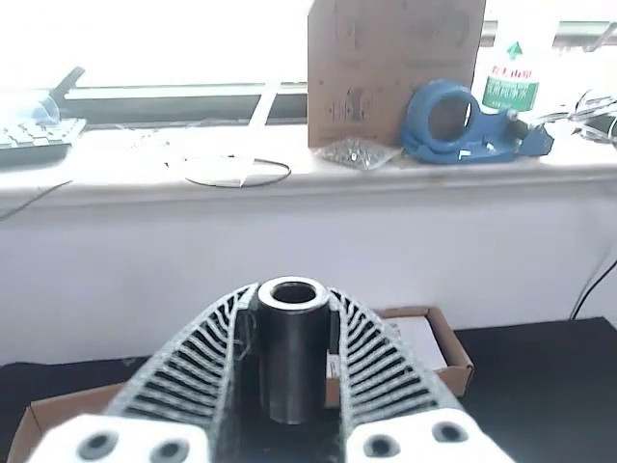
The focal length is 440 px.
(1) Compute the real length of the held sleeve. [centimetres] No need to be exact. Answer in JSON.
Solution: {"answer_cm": 4}
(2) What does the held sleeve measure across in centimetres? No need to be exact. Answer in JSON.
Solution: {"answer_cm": 2}
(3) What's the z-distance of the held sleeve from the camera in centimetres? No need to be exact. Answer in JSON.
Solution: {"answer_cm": 13}
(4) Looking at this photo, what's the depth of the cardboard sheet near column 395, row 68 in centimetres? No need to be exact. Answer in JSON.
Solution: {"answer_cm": 46}
